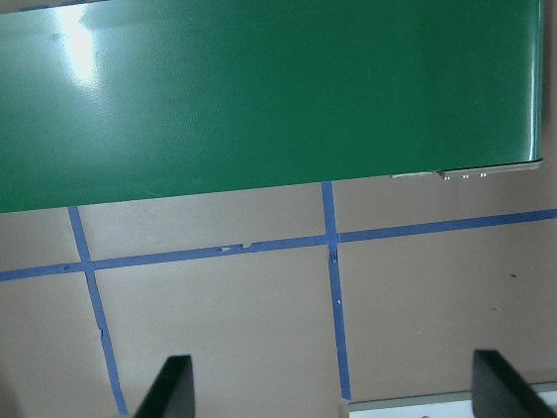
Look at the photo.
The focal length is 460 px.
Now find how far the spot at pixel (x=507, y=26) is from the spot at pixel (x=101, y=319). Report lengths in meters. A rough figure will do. 0.46 meters
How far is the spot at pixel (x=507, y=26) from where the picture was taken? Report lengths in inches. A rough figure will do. 13 inches
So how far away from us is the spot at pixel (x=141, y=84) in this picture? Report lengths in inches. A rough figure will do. 14 inches
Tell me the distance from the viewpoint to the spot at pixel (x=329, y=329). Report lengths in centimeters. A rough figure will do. 48 centimeters
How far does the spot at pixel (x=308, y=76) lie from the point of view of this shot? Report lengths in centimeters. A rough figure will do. 34 centimeters
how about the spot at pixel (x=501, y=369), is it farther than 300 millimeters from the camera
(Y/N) N
